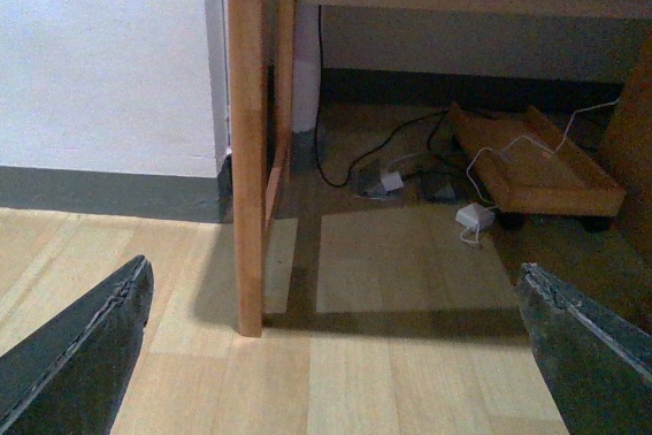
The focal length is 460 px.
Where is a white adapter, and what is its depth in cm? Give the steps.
Position in the image: (473, 216)
Endpoints: (460, 209), (489, 225)
Size in the image = √((489 - 460)² + (225 - 209)²) = 33 px
Real size ≈ 6.6 cm
Depth = focal length × real size / size in the image = 460 × 6.6 / 33 = 92.0 cm
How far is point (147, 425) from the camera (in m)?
0.59
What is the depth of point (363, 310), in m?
0.76
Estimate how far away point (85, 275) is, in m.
0.81
